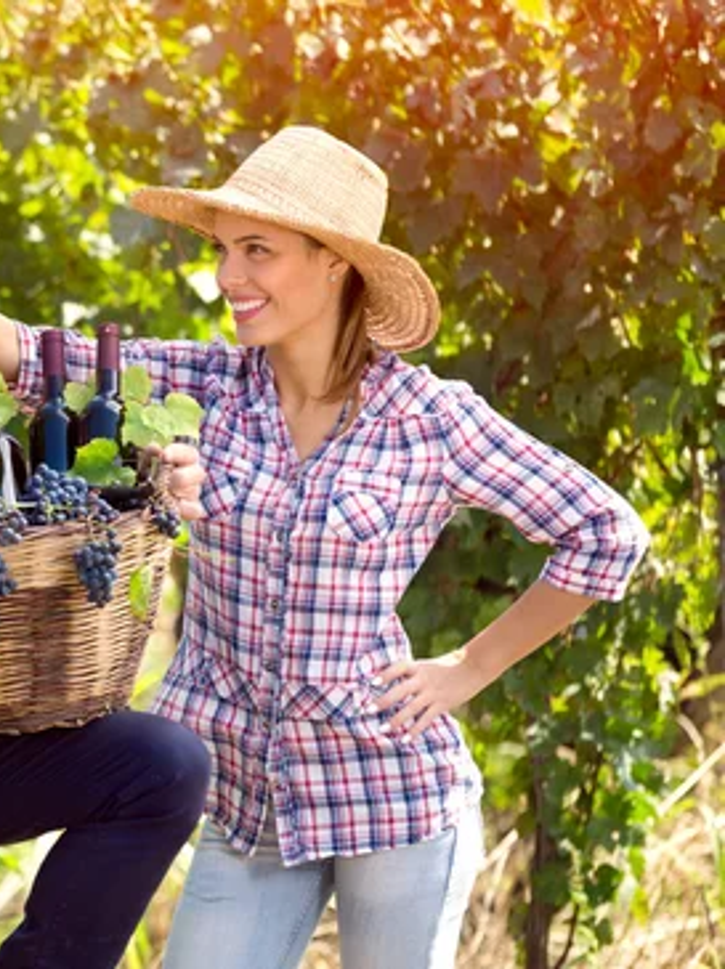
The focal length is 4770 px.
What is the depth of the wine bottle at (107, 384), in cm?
540.6
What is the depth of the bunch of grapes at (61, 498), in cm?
489.2
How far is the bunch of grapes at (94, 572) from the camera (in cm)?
487.7
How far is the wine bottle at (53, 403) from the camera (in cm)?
542.0
